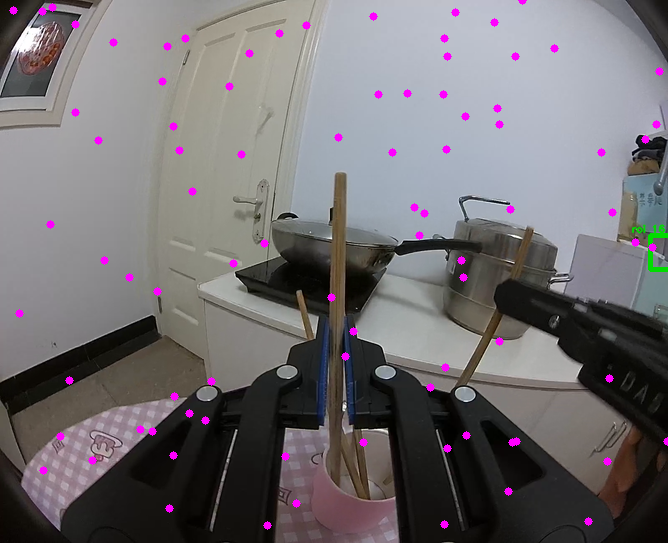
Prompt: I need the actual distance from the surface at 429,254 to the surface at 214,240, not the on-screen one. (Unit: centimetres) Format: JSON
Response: {"result_cm": 90.7}

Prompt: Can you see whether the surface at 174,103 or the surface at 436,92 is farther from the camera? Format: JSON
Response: {"result": "surface at 174,103"}

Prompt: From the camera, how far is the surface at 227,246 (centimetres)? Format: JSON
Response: {"result_cm": 106.6}

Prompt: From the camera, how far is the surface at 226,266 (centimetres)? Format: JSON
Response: {"result_cm": 108.8}

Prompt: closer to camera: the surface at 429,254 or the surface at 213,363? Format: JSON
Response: {"result": "surface at 213,363"}

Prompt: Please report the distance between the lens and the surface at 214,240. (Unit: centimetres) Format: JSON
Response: {"result_cm": 108.8}

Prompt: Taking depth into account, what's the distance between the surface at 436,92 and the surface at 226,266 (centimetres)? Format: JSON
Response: {"result_cm": 110.0}

